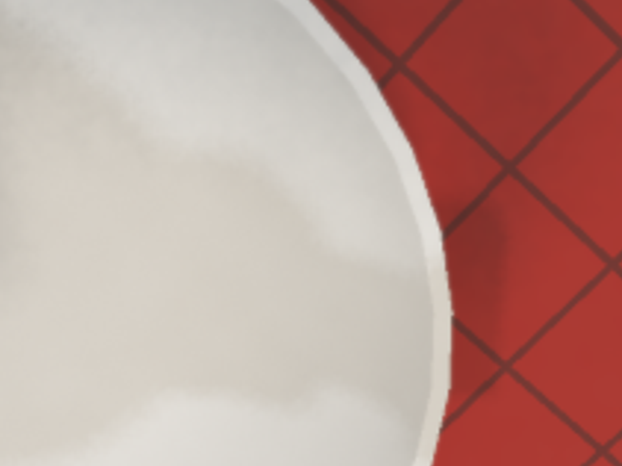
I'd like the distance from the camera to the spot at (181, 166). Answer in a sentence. The distance from the camera to the spot at (181, 166) comes out to 17.7 cm.
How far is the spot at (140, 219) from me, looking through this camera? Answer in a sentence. Measured from the camera, the spot at (140, 219) is 17.9 cm away.
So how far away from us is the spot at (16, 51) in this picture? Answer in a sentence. The estimated depth of the spot at (16, 51) from the camera is 16.8 cm.
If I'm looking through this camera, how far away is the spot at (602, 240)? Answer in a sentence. Measured from the camera, the spot at (602, 240) is 18.8 cm away.
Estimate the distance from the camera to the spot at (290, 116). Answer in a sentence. Looking through the camera, the spot at (290, 116) is about 16.2 cm away.
